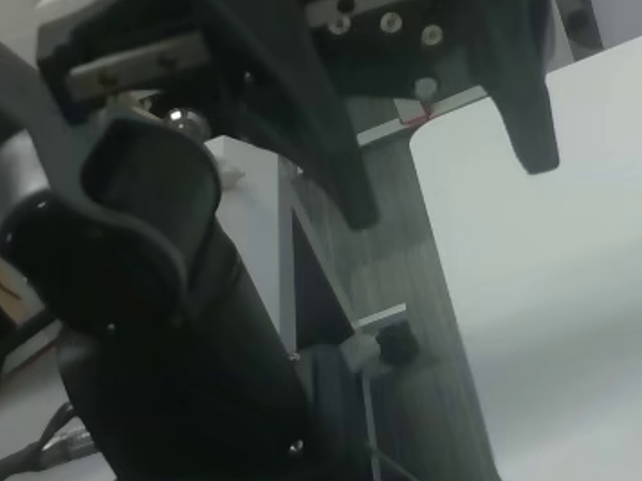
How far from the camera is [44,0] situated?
41.65 inches

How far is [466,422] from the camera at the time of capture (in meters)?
1.311

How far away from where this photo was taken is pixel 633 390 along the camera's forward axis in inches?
15.72

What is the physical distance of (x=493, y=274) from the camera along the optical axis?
1.601 ft

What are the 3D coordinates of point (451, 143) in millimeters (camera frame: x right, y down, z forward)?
(73, -55, 605)

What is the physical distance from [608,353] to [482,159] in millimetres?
183

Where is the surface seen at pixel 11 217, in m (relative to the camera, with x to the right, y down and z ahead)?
(-0.076, -0.006, 0.275)

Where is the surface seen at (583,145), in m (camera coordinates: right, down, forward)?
(0.137, -0.050, 0.559)

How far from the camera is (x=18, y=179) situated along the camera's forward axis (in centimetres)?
28.2

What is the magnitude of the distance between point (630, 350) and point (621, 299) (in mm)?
33

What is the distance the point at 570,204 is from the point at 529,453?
0.544 ft

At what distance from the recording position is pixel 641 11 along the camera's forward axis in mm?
1402

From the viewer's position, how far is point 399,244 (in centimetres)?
181.8

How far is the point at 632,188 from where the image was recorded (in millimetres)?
512

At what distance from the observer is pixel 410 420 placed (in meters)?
1.348

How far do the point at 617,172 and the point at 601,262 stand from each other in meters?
0.074
